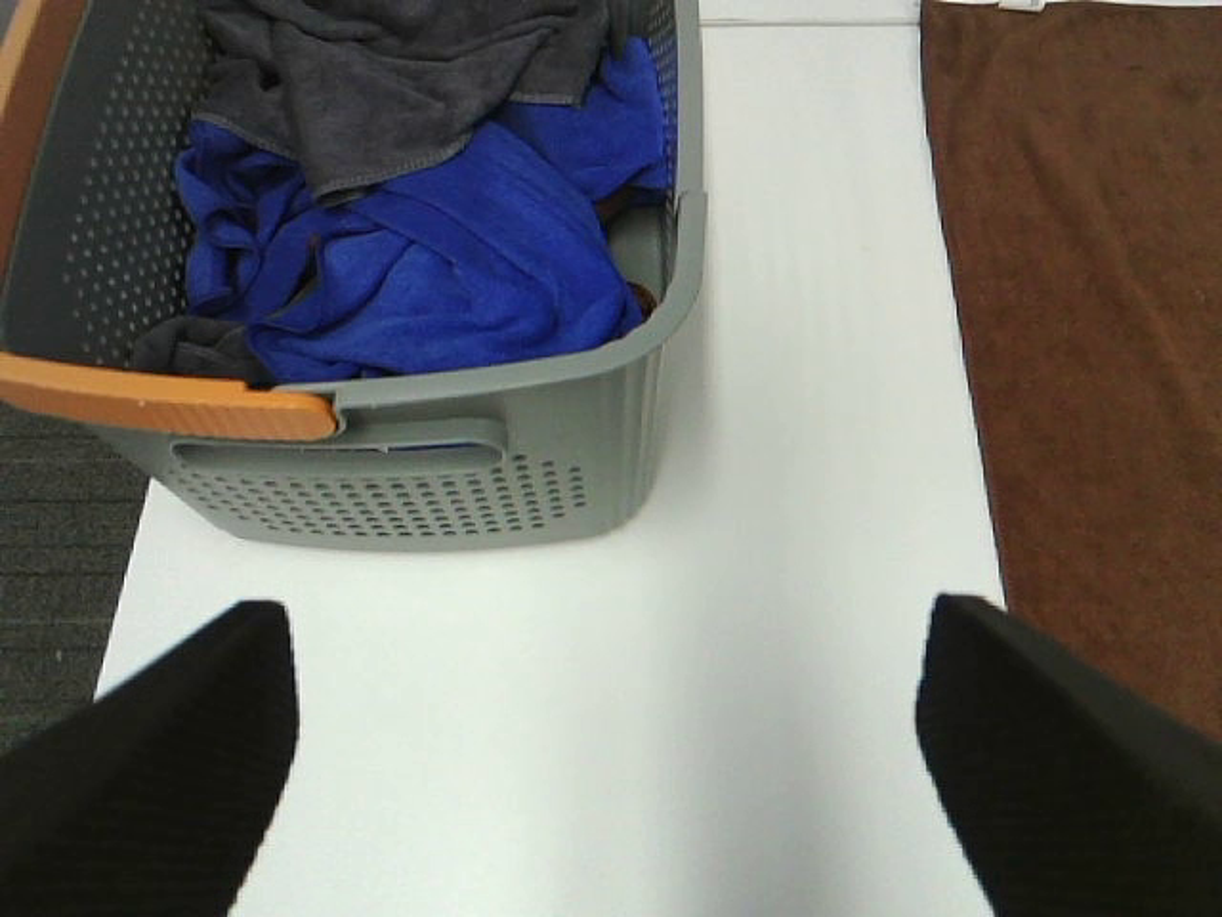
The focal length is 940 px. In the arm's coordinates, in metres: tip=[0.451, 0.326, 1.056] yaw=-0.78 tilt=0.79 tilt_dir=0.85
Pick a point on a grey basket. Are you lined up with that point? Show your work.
Grey basket: at (432, 447)
Where the gripper would land if lowered vertically: (633, 798)
Gap right in the image ≈ -0.074 m
Gap up in the image ≈ 0.118 m
Image right, in the arm's axes = (cos(yaw), sin(yaw)) = (cos(-0.78), sin(-0.78)) = (0.711, -0.703)
Image up, in the arm's axes = (-sin(yaw), cos(yaw)) = (0.703, 0.711)
Move = gap right * image right + gap up * image up = -0.074 * (0.711, -0.703) + 0.118 * (0.703, 0.711) = (0.030, 0.136) m
New position = tip + move = (0.451, 0.326) + (0.030, 0.136) = (0.481, 0.462) m
Distance to move = sqrt(0.030^2 + 0.136^2) = 0.139 m
Lined up (within 0.02 m)? 0.139 >= 0.02, so no
